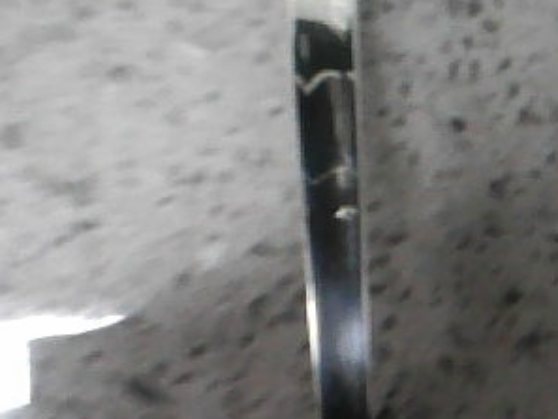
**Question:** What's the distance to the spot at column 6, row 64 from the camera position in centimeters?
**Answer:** 12.6 cm

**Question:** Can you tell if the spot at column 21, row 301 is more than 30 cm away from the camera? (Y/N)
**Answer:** N

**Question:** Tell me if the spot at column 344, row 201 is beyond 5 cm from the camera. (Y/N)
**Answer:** Y

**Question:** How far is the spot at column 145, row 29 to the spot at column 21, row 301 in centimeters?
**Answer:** 4.1 cm

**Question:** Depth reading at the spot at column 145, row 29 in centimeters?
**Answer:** 12.3 cm

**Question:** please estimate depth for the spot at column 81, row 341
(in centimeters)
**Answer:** 13.0 cm

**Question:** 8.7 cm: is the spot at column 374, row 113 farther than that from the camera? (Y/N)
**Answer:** Y

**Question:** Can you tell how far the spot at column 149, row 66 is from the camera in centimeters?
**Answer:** 12.4 cm

